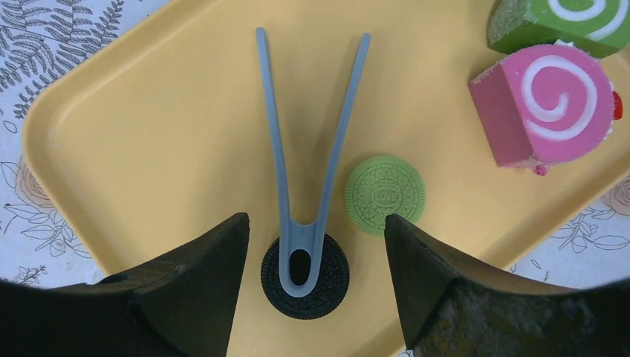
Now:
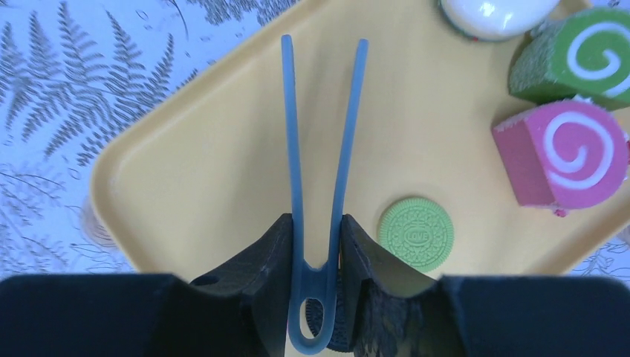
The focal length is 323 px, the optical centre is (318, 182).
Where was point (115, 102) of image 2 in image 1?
[58, 49]
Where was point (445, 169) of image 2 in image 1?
[417, 125]
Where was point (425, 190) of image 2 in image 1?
[395, 148]
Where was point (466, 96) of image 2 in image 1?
[442, 47]
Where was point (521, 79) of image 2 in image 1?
[499, 27]
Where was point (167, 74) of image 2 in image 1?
[116, 20]
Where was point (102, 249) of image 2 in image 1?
[41, 210]
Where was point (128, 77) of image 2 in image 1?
[72, 22]
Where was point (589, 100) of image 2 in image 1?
[571, 44]
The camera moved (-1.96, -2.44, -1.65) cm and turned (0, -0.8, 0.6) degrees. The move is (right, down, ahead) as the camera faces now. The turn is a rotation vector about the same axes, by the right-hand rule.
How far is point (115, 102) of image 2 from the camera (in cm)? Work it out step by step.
In image 1: (58, 49)
Lens distortion: small
With the camera's turn undone = (58, 49) rotated by (0, 0.8, -0.6) degrees = (64, 53)
Parallax in x = 64 − 115 = -51 px
Pixels from centre = 64 − 318 = -254 px
Depth = (focal length × move right − pixels from centre × move ahead) ÷ parallax = (323 × (-1.96) − (-254) × (-1.65)) ÷ (-51) = (-633.08 − 419.1) ÷ (-51) = -1052.18 ÷ (-51) = 20.6 cm
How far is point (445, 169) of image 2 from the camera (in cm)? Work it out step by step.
In image 1: (417, 125)
Lens distortion: small
With the camera's turn undone = (417, 125) rotated by (0, 0.8, -0.6) degrees = (421, 124)
Parallax in y = 124 − 169 = -45 px
Pixels from centre = 124 − 182 = -58 px
Depth = (focal length × move down − pixels from centre × move ahead) ÷ parallax = (323 × (-2.44) − (-58) × (-1.65)) ÷ (-45) = (-788.12 − 95.7) ÷ (-45) = -883.82 ÷ (-45) = 19.6 cm
